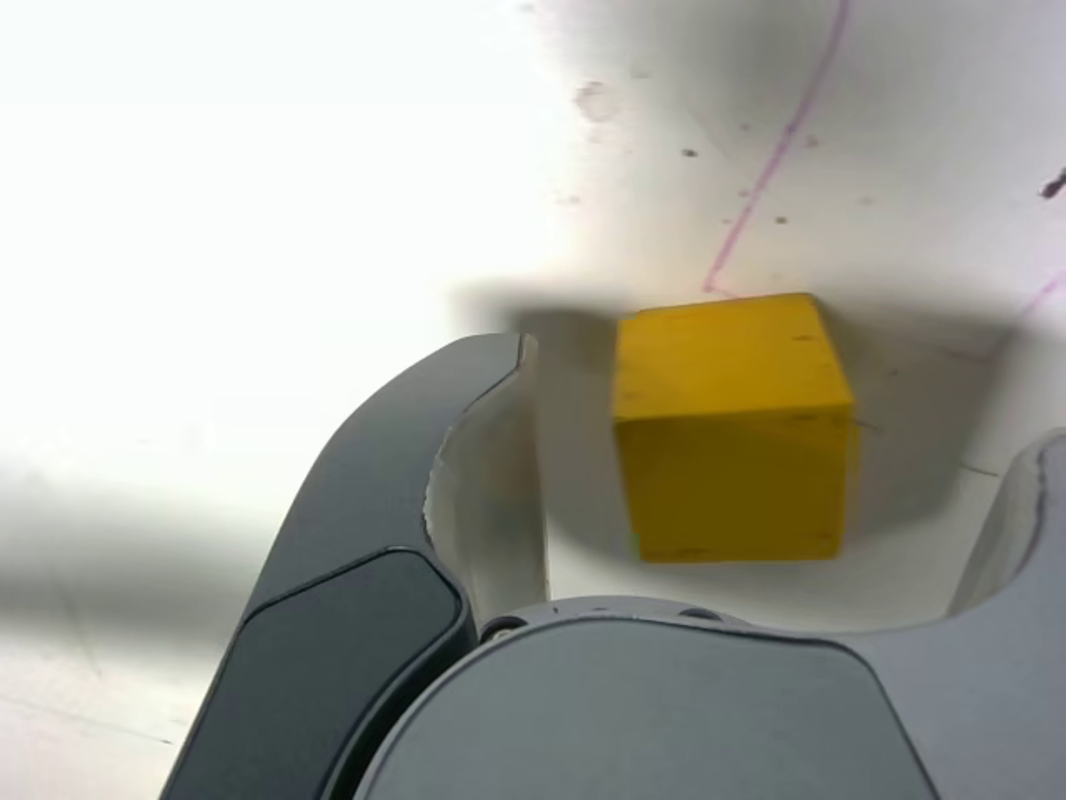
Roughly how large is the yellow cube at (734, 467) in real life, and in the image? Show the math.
Real size ≈ 5.3 cm
Edges: (729, 302), (737, 558)
Size in pixels = √((737 − 729)² + (558 − 302)²) = 256 px
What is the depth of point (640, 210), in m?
0.13
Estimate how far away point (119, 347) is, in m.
0.18
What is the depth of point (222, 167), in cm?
14.2
